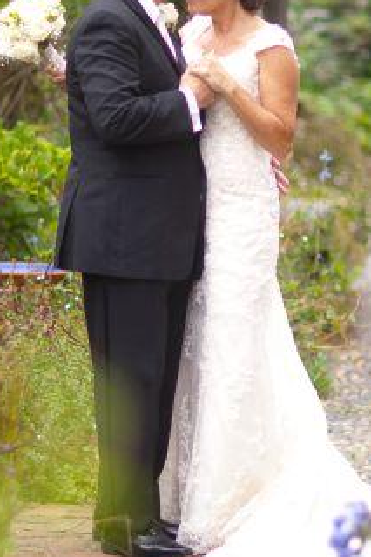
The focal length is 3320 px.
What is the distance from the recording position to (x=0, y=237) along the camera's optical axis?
61.1ft

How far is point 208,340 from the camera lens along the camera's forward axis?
11.4m

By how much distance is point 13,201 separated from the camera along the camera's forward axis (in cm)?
1839

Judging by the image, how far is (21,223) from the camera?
60.8 ft

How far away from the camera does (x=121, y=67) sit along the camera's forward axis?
34.5 feet

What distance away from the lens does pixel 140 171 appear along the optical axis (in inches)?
424

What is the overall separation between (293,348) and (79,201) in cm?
132

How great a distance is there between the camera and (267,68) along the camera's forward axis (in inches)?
444

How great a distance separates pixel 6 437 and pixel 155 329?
1.64 m

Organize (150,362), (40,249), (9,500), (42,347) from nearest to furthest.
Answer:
(9,500)
(150,362)
(42,347)
(40,249)

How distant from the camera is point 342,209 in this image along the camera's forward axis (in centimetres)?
2389

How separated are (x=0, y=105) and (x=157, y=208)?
9.44m

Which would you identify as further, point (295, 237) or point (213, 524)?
point (295, 237)

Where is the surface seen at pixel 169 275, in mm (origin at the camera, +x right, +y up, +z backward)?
(-51, 9, -10821)

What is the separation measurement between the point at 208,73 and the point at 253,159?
528 millimetres

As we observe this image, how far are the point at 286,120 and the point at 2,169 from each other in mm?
5446

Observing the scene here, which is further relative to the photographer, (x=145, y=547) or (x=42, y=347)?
(x=42, y=347)

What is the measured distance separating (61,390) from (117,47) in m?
3.33

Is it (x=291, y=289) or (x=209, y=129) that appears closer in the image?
(x=209, y=129)

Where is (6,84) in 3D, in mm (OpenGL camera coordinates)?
(-1085, 1174, -20087)

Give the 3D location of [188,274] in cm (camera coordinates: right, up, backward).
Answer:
(1, 1, -1094)

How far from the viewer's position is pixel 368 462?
14.2 meters

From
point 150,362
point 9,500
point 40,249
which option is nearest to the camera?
point 9,500
